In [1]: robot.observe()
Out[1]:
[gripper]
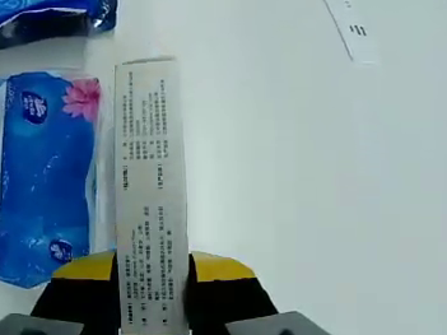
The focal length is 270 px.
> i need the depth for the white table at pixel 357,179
209 mm
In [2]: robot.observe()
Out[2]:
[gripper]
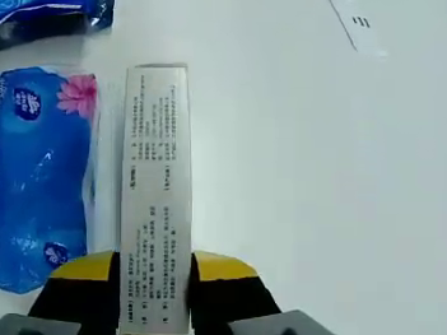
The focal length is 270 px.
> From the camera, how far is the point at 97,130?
152 mm
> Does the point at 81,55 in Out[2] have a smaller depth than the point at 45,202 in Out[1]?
No
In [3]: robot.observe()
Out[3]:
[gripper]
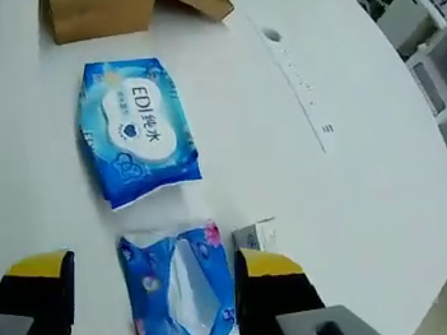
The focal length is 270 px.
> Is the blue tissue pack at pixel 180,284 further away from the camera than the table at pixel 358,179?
No
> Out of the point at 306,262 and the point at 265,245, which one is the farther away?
The point at 306,262
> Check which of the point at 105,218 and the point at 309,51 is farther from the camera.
The point at 309,51
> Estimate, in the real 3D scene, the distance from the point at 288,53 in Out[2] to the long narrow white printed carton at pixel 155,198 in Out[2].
168 mm
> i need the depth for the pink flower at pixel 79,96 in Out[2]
127 mm
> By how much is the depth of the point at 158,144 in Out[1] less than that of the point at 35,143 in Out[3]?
167 mm
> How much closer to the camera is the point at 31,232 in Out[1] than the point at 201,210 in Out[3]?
221 mm
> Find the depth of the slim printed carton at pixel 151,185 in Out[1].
99 mm
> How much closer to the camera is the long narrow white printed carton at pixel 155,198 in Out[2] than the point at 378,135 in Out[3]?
406 mm
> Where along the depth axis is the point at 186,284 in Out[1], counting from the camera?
95 mm
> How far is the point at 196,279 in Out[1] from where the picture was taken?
90 mm
